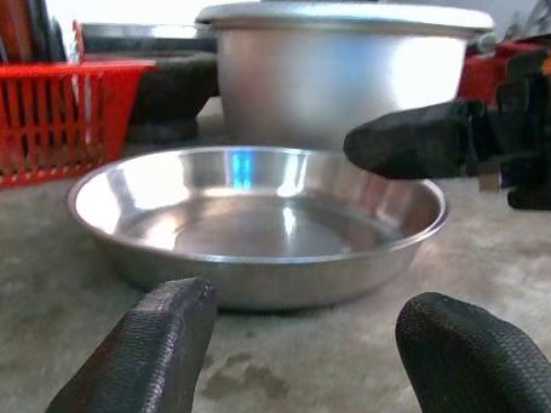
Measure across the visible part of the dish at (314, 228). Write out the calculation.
Actual span ≈ 15.0 cm
Edge pixels: (82, 228), (440, 228)
Span in pixels = 440 − 82 = 358 px
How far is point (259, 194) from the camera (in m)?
0.325
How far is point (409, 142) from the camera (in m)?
0.212
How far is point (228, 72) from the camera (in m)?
0.394
